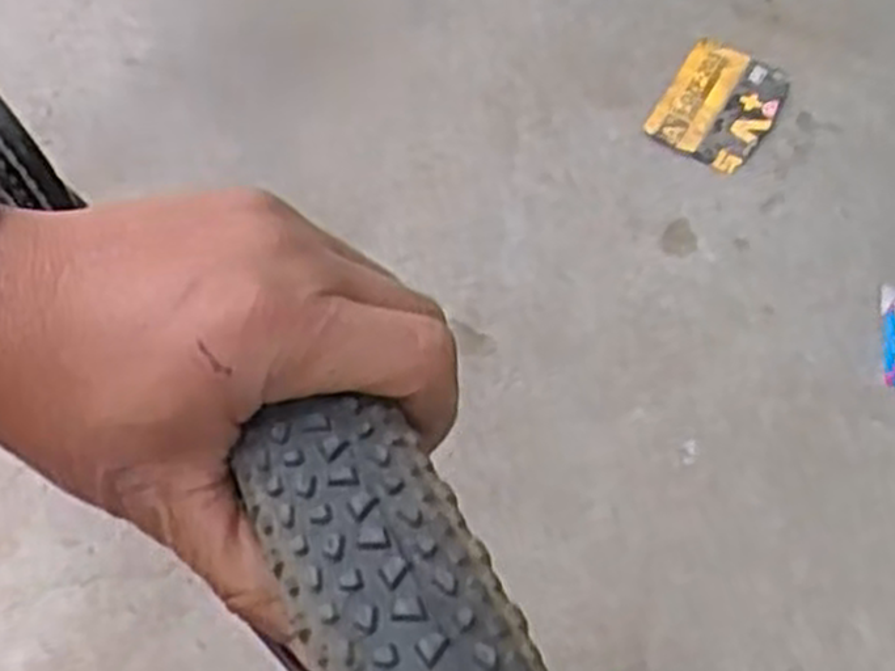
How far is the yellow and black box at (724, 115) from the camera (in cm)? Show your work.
Edges: (745, 53), (693, 158)
True size: about 18.7 cm
Apparent size = sqrt((745 - 693)^2 + (158 - 53)^2) = 117 px
Focal length: about 1050 px
Depth = focal length * true size / apparent size = 1050 * 18.7 / 117 = 167.8 cm
